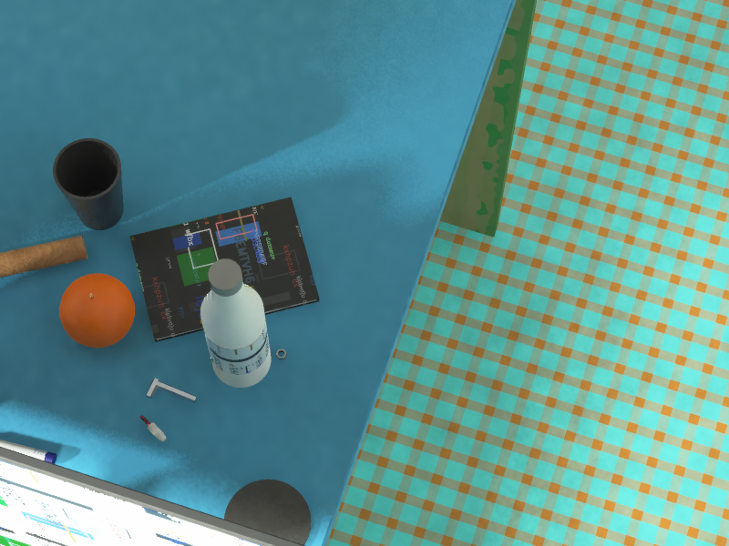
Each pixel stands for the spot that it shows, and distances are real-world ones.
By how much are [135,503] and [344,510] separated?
1.387 meters

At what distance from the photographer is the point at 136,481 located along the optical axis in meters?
1.749

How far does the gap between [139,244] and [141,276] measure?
1.41 inches

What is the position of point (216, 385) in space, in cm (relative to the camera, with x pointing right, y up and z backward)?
(-15.0, -11.4, -178.7)

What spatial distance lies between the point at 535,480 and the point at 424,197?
0.882 metres

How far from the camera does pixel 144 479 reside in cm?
175.1

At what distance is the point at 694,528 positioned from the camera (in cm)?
260.7

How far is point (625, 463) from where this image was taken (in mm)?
2644

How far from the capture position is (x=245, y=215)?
184.9 cm

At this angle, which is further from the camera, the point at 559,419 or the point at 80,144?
the point at 559,419

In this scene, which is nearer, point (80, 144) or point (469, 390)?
point (80, 144)

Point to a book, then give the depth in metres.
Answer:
(210, 239), 1.838 metres

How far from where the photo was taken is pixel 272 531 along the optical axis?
172.6cm

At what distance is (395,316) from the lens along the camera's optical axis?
181.6 cm

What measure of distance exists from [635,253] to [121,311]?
1217 mm

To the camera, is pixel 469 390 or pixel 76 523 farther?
pixel 469 390

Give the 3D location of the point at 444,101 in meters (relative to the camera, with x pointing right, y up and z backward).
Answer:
(0.086, 0.185, -1.909)

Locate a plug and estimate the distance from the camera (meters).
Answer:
(154, 429), 1.761 meters

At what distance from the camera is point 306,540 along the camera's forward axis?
5.659ft
